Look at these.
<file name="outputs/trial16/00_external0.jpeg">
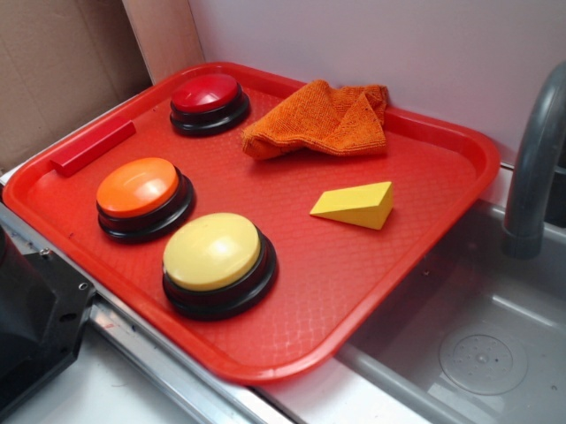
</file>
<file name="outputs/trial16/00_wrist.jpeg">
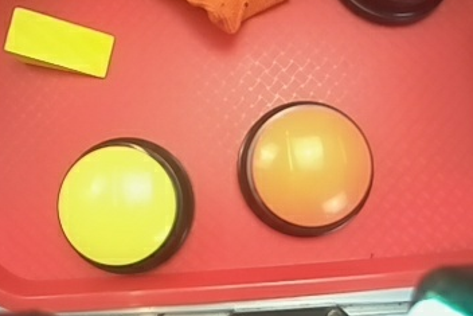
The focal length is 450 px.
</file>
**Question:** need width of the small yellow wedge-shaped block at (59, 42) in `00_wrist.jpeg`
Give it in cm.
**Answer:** About 3.2 centimeters, judging by the image.

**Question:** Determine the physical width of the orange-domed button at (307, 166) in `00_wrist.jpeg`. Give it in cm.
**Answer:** Just about 8.2 centimeters.

